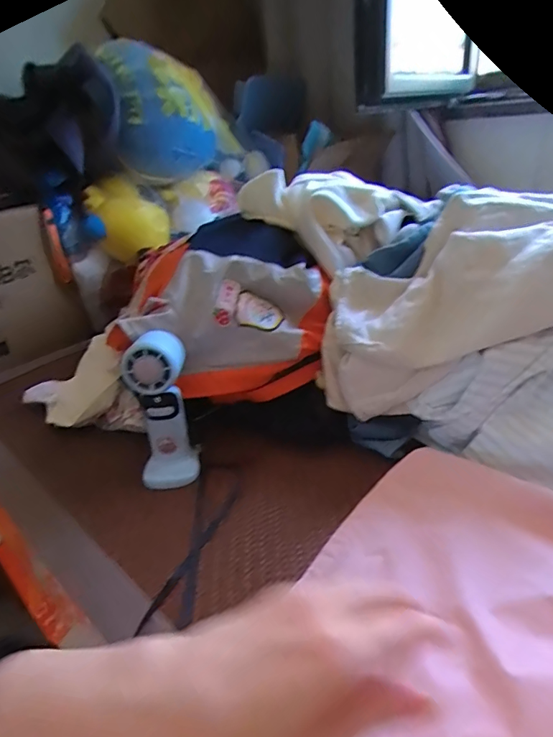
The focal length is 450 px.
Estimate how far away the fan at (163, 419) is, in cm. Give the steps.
Opposite edges: (148, 332), (169, 490)
Actual span ≈ 18.5 cm
Span in pixels = √((169 - 148)² + (490 - 332)²) = 159 px
Depth = focal length · actual span / span in pixels = 450 · 18.5 / 159 = 52.4 cm
